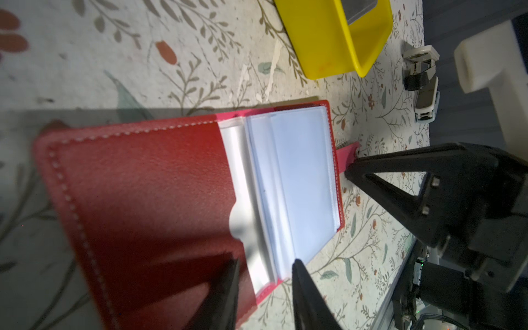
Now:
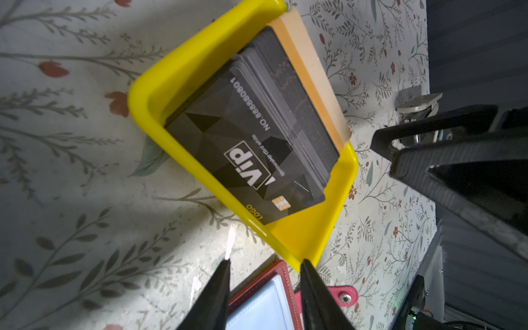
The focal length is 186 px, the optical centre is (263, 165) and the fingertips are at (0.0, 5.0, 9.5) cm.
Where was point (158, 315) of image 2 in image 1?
[210, 74]
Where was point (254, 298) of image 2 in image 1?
[299, 109]
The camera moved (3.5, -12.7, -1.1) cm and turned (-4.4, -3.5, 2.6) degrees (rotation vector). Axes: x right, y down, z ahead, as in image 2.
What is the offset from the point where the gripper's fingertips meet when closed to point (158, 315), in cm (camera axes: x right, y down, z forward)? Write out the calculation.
Same point in image 1: (210, 74)
Lens distortion: small
Corrected for the turn = (210, 74) rotated by (4.4, 3.5, -2.6) degrees = (216, 60)
Disparity in y = 60 - 315 = -255 px
Pixels from centre = 60 - 165 = -105 px
Depth = (focal length * move down - pixels from centre * move ahead) / disparity = (186 * (-12.7) - (-105) * (-1.1)) / (-255) = (-2362.2 - 115.5) / (-255) = -2477.7 / (-255) = 9.7 cm
Right of the camera ~ -5.5 cm
Down from the camera ~ 7.4 cm
From the fingertips = (right, down, depth) - fingertips = (-5.5, 7.4, 9.7) - (0.0, 5.0, 9.5) = (-5.5, 2.4, 0.2) cm
If I closed now, would that point be between the fingertips? no
